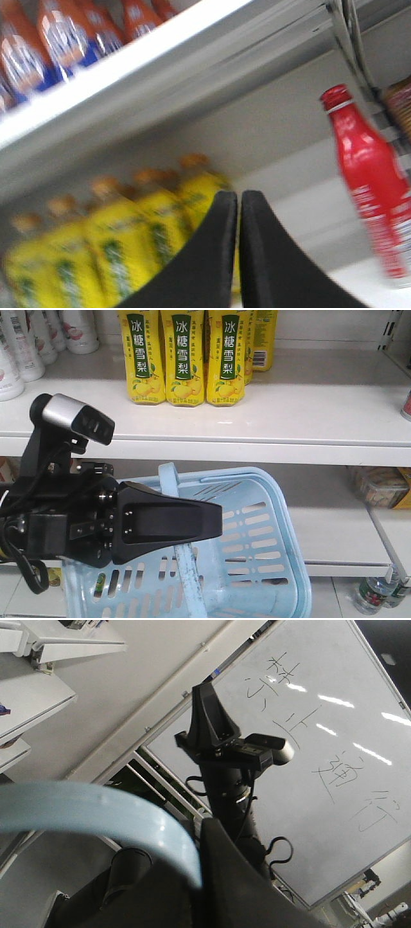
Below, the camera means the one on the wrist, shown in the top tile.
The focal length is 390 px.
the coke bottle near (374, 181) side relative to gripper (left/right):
right
